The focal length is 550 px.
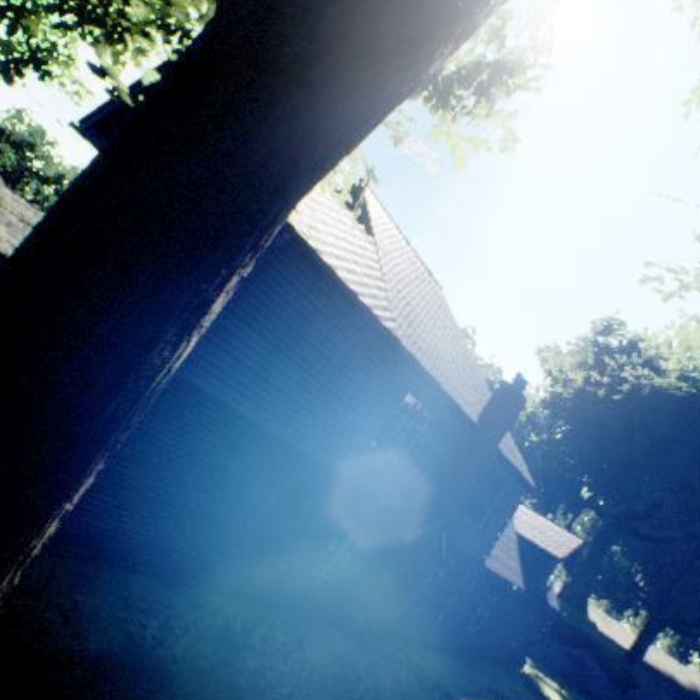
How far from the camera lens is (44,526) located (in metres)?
1.49

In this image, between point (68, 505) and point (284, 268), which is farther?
point (284, 268)

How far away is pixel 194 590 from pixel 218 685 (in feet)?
9.52

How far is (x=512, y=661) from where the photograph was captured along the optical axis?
24.8 meters

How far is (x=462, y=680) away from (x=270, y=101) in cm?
2002

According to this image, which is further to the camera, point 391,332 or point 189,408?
point 391,332

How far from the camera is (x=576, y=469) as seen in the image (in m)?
47.9

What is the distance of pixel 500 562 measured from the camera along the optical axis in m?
21.3

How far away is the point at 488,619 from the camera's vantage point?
21.7m

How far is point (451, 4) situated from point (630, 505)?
62.8m

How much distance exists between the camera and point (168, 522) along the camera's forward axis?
444 inches

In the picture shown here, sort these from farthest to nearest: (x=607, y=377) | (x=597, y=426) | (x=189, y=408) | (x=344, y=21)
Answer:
(x=607, y=377), (x=597, y=426), (x=189, y=408), (x=344, y=21)

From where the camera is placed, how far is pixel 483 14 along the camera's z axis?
1424mm

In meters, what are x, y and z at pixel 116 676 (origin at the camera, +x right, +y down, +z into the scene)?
(-3.17, 4.54, 7.77)

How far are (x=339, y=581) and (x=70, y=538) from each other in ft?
24.2

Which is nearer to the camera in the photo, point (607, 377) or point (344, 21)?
point (344, 21)

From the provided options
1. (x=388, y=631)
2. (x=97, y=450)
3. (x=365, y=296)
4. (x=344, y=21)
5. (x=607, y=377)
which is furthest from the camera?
(x=607, y=377)

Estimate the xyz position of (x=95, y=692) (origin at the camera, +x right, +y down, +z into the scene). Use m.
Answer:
(-3.19, 4.39, 7.19)

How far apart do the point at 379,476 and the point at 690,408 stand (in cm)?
3936

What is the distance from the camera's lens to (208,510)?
38.6 ft

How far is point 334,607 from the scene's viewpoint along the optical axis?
50.0 feet

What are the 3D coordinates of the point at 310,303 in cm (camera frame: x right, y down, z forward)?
(-75, -91, 1182)

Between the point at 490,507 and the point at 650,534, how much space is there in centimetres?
3897
